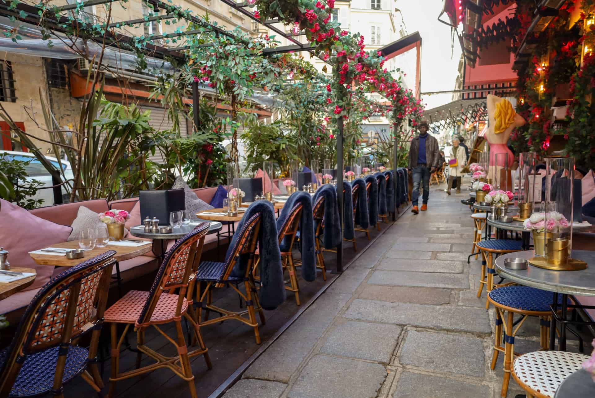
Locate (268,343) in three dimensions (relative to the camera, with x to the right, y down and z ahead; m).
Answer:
(-0.18, 0.91, 2.66)

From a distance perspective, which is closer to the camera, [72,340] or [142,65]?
[72,340]

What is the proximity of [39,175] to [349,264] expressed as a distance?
4819 millimetres

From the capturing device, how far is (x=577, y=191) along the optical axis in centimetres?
289

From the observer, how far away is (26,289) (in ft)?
8.48

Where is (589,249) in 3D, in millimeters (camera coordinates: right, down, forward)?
(2173, 378, 3150)

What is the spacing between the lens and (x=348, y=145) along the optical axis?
30.4 feet

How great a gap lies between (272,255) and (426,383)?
3.81 ft

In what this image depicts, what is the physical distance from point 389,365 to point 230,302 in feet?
4.97

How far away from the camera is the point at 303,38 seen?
19828mm

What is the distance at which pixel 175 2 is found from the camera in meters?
12.1

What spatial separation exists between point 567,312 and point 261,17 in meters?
3.20

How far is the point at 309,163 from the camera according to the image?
323 inches

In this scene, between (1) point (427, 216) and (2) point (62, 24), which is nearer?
(2) point (62, 24)

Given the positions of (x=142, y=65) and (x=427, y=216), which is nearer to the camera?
(x=142, y=65)

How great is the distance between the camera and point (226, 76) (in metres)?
5.29

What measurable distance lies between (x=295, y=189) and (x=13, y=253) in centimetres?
320

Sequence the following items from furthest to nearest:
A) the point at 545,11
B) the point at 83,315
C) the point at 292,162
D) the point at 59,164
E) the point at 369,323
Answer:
the point at 292,162 > the point at 545,11 > the point at 59,164 > the point at 369,323 > the point at 83,315

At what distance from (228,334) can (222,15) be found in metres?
12.9

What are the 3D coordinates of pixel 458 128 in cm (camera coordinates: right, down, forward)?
(1478, -649, 3888)

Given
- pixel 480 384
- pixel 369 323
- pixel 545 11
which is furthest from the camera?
pixel 545 11

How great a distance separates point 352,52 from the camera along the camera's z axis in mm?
4164

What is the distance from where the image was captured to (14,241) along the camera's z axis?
2.65 m
